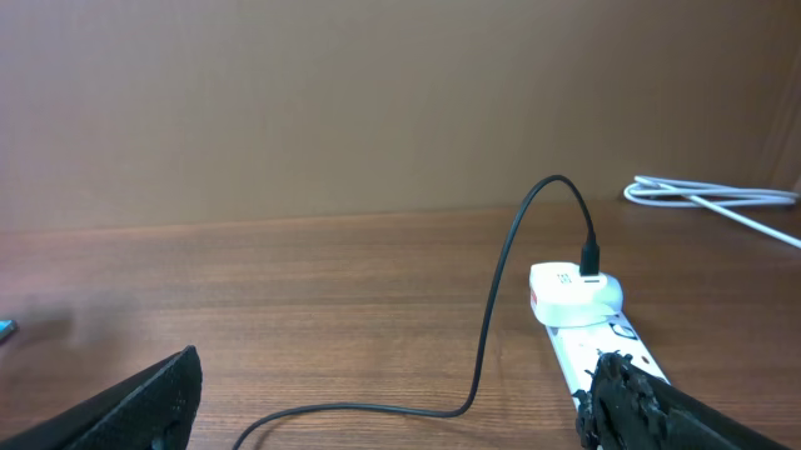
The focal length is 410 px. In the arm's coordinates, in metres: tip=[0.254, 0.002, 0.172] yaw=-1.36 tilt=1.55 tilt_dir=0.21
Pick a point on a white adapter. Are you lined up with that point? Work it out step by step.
White adapter: at (577, 301)
Where the gripper would land if it went straight down: below the image
Error right in the image ≈ 0.134 m
Error up in the image ≈ 0.195 m
Image right, in the arm's axes = (cos(yaw), sin(yaw)) = (cos(-1.36), sin(-1.36)) = (0.209, -0.978)
Image up, in the arm's axes = (-sin(yaw), cos(yaw)) = (0.978, 0.209)
Move = error right × image right + error up × image up = 0.134 × (0.209, -0.978) + 0.195 × (0.978, 0.209) = (0.219, -0.090) m
Target = tip + move = (0.254, 0.002) + (0.219, -0.090) = (0.473, -0.088) m
Length of the move = √(0.219² + (-0.090)²) = 0.237 m
Lined up (within 0.02 m)? 0.237 ≥ 0.02, so no
